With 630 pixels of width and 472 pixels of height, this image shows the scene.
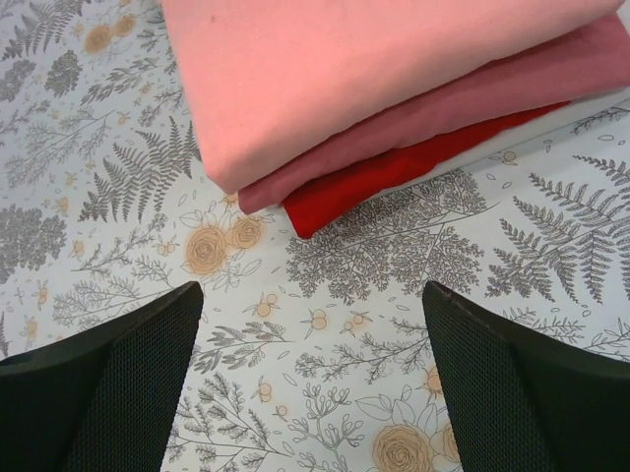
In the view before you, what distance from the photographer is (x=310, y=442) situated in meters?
0.274

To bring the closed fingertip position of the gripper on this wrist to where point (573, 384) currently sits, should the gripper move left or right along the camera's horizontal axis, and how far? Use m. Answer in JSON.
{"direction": "right", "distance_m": 0.043}

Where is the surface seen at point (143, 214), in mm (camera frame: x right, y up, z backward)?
(-165, 24, -368)

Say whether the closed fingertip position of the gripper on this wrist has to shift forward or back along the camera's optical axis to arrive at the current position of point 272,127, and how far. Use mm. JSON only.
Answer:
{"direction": "forward", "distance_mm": 60}

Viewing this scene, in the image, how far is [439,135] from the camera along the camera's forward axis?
236 mm

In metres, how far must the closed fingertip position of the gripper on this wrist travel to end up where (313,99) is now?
0.107

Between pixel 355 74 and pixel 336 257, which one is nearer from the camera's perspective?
pixel 355 74

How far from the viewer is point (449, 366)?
12.0 centimetres

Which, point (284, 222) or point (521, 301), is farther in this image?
point (284, 222)

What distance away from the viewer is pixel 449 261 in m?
0.267

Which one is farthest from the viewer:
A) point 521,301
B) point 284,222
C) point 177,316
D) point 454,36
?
point 284,222

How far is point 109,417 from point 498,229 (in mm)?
249

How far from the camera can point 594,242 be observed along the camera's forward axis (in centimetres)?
24.1

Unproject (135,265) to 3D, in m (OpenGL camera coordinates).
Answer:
(-0.168, -0.024, -0.359)

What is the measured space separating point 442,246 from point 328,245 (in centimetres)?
8.4

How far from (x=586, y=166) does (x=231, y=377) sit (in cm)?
29.4

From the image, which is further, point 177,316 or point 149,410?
point 177,316

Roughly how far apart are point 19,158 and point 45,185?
66 millimetres

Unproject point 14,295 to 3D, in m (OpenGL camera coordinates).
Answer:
(-0.319, -0.058, -0.405)

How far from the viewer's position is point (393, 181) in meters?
0.248

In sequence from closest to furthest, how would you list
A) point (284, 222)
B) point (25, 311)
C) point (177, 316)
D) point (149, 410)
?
point (149, 410) → point (177, 316) → point (284, 222) → point (25, 311)

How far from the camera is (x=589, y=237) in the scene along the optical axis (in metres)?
0.242

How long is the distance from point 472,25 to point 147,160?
31.2cm

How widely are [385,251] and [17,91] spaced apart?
50.7 centimetres

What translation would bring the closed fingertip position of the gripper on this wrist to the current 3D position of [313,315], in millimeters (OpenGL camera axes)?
(0, -37, -143)

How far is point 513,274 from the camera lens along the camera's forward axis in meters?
0.252

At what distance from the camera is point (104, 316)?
0.358 m
